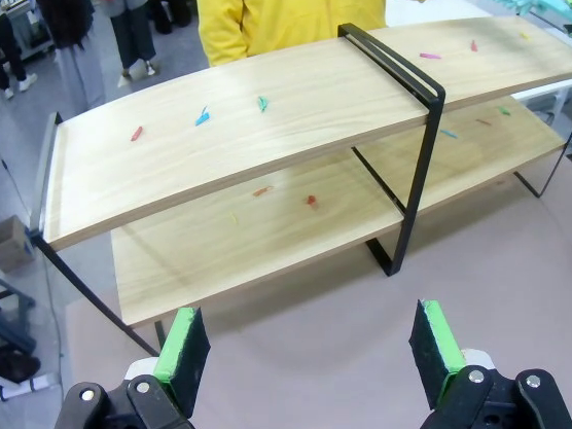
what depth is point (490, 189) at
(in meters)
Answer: 0.712
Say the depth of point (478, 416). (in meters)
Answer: 0.081
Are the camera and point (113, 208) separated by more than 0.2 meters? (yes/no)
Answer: Yes
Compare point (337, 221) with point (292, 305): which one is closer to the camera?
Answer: point (337, 221)
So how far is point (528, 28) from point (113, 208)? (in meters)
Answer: 0.689
